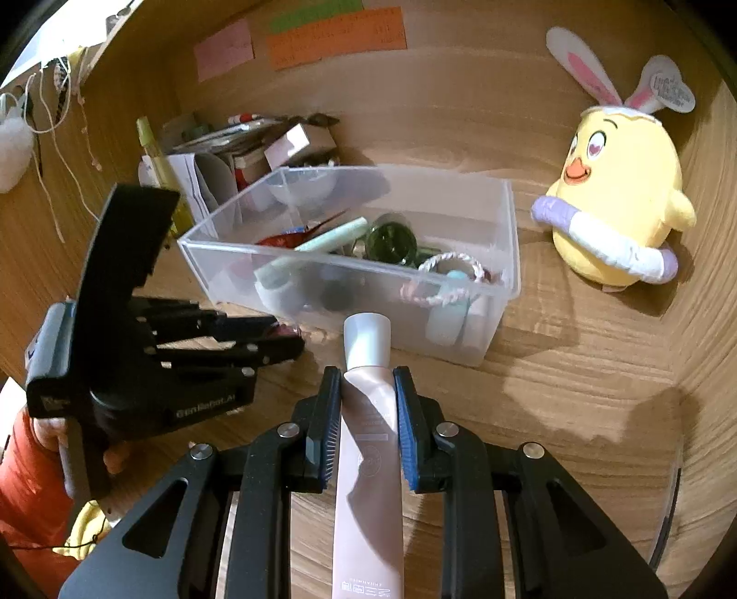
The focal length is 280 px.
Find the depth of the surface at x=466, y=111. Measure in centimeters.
about 27.0 centimeters
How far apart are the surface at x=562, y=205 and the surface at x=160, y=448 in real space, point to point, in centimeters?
about 36.9 centimeters
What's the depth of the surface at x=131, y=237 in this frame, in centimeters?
about 7.6 centimeters
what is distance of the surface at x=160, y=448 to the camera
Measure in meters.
about 0.155 meters
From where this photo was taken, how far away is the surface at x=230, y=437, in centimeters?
about 16.3 centimeters
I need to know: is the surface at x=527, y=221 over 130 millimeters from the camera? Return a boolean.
true
